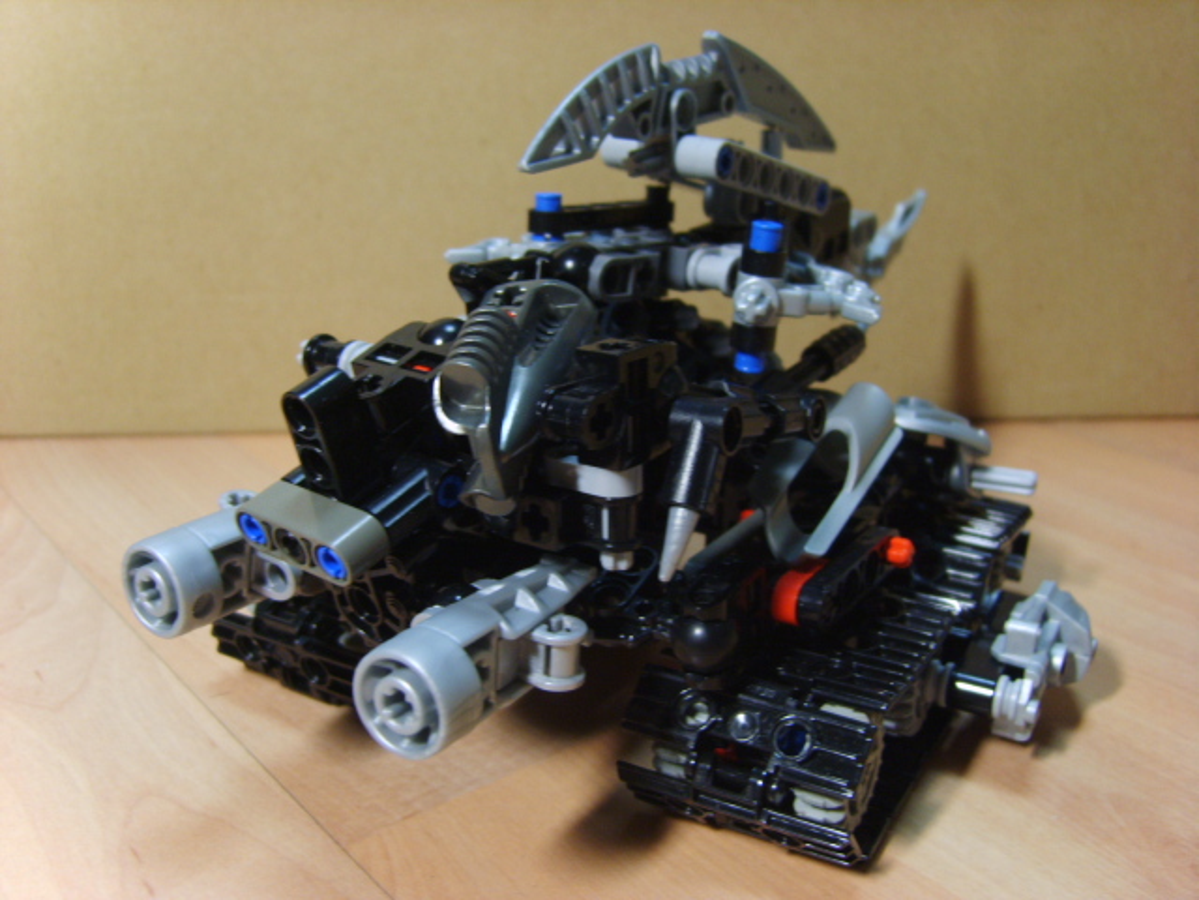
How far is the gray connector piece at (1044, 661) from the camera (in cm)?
21.2
